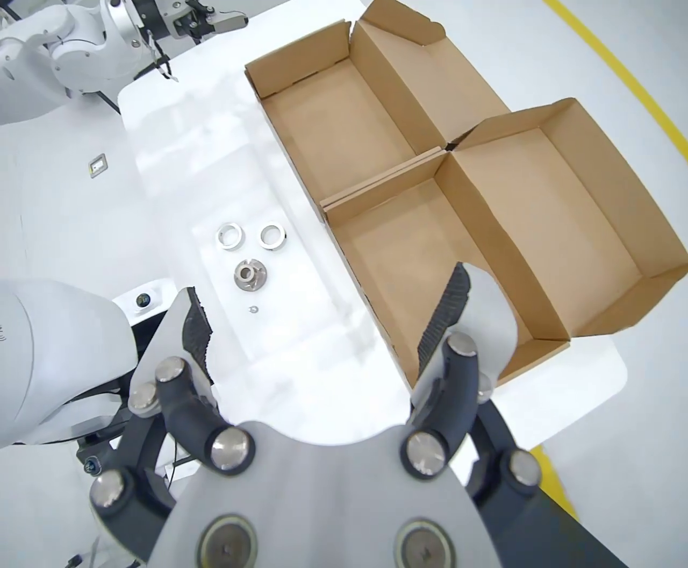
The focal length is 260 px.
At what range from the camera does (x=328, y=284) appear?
0.433 meters

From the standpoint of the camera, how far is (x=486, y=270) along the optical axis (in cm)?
40.7

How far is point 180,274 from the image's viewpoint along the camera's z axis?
45.9cm

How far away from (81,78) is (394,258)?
20.37 inches

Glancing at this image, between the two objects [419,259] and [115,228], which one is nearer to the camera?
[419,259]

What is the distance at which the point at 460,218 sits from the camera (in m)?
0.427

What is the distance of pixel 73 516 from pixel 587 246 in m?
2.035

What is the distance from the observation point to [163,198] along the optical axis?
49.5 cm

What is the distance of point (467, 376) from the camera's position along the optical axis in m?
0.073

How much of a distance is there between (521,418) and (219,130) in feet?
2.416

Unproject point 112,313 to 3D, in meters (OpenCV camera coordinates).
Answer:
(-0.386, 0.074, 0.446)

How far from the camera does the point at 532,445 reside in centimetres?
35.4

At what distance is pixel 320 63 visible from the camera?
50.0cm

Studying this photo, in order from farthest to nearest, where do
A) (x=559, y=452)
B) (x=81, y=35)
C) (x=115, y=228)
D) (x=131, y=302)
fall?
(x=115, y=228) > (x=559, y=452) > (x=131, y=302) > (x=81, y=35)

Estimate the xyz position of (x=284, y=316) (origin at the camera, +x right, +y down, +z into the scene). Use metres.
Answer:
(-0.080, 0.073, 0.431)

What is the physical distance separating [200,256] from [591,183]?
68.3cm

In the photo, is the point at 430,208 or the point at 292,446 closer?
the point at 292,446
